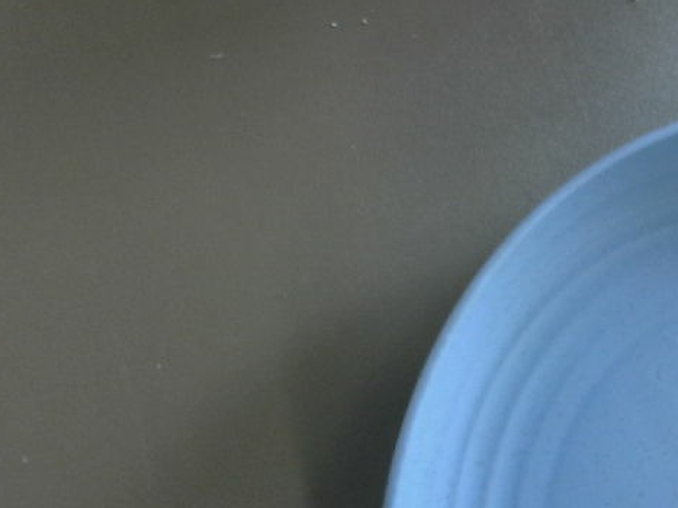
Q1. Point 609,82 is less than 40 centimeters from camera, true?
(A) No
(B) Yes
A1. (B) Yes

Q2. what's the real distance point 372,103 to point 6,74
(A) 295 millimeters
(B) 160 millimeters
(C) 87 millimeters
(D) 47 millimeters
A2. (C) 87 millimeters

